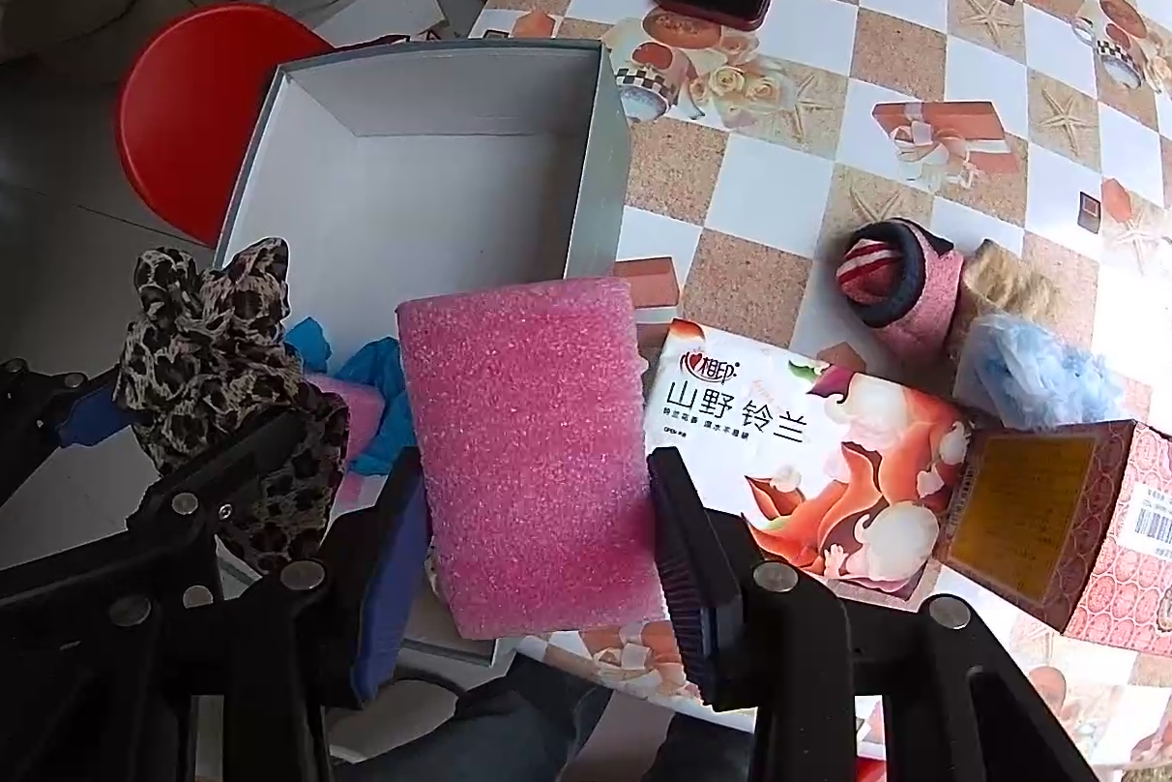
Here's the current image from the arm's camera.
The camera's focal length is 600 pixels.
Estimate how far from the lens the pink foam sponge seen at (x=520, y=379) is. Reply in plain English. Looking through the camera, the pink foam sponge seen at (x=520, y=379) is about 0.107 metres away.
In this image, is the pink foam sponge seen at (x=520, y=379) narrower than 0.02 metres? Answer yes or no. no
